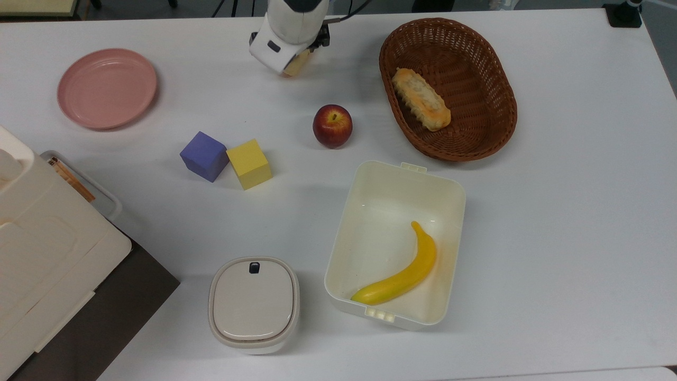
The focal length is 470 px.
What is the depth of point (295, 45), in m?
0.757
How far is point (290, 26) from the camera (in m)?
0.680
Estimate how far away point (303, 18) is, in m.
0.649
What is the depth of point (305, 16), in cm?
64.6
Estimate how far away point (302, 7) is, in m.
0.630
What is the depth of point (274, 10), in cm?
66.6
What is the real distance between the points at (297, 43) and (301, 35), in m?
0.027
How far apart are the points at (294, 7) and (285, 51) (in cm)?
13.4
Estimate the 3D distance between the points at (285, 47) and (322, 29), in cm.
14.2
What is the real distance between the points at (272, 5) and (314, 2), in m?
0.072
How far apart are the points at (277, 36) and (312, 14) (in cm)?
12.7
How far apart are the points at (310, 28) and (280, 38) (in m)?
0.077
